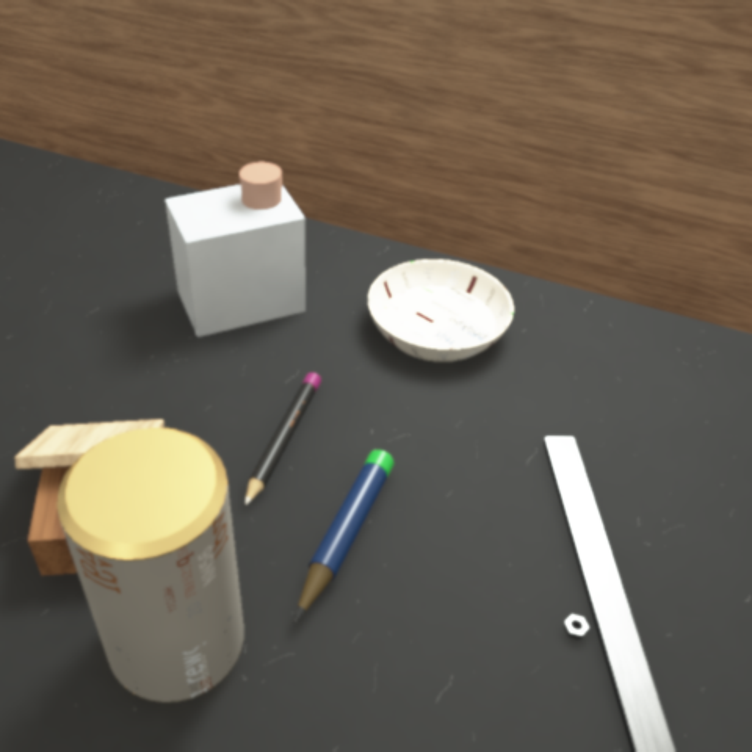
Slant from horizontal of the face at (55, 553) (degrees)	90
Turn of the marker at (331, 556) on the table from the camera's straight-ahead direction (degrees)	19
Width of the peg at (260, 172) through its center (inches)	1.1
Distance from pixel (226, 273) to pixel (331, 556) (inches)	8.4
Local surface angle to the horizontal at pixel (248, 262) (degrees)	90
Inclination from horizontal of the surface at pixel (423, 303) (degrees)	0
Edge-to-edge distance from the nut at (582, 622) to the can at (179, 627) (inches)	6.3
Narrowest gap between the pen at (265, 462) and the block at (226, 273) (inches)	2.8
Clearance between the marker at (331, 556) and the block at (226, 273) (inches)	5.9
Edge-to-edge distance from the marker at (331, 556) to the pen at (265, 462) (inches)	1.8
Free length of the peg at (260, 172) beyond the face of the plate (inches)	0.8
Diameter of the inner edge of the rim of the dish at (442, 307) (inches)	3.8
